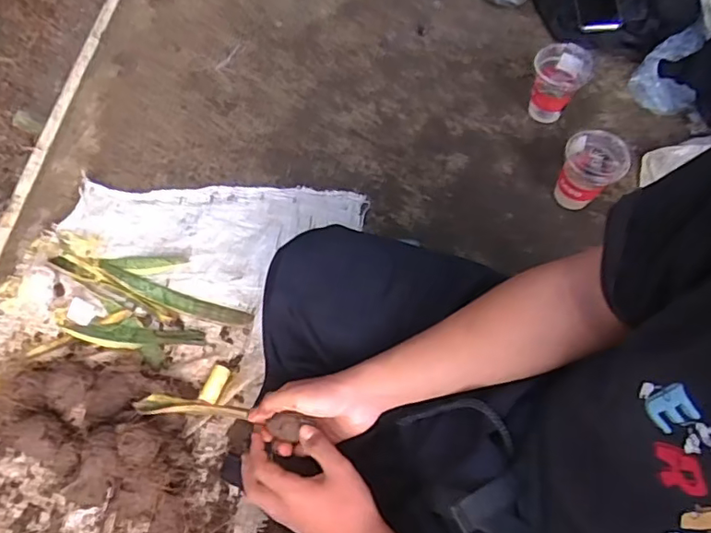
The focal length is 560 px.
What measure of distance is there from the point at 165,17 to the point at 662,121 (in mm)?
984

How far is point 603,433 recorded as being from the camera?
1.246 ft

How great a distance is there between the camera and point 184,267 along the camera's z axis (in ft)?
2.859

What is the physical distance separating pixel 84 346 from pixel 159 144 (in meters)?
0.378

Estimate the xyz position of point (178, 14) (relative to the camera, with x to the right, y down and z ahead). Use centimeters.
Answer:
(-35.8, -51.0, 113.2)

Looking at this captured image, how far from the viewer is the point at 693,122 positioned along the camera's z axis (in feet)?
3.373

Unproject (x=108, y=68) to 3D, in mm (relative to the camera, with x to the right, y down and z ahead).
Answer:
(-468, -374, 1058)

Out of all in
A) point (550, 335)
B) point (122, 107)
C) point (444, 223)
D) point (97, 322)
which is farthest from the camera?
point (122, 107)

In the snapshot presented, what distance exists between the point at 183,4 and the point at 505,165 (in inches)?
28.79

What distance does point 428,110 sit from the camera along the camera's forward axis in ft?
3.378

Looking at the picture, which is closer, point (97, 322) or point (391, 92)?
point (97, 322)

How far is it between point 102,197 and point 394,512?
68.7cm

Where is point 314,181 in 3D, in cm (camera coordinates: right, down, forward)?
(-7.0, -14.3, 94.0)

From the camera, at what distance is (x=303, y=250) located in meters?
0.651

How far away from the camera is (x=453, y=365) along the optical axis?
0.517 meters

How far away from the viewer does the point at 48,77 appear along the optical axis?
3.425 feet

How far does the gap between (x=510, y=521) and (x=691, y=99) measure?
2.996 ft

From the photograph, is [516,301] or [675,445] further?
[516,301]

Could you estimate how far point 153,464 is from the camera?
69.4 cm

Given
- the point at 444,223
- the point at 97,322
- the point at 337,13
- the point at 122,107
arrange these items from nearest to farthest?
the point at 97,322
the point at 444,223
the point at 122,107
the point at 337,13

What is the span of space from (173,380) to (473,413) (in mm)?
434

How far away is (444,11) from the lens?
116.8cm

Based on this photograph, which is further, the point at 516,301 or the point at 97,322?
the point at 97,322
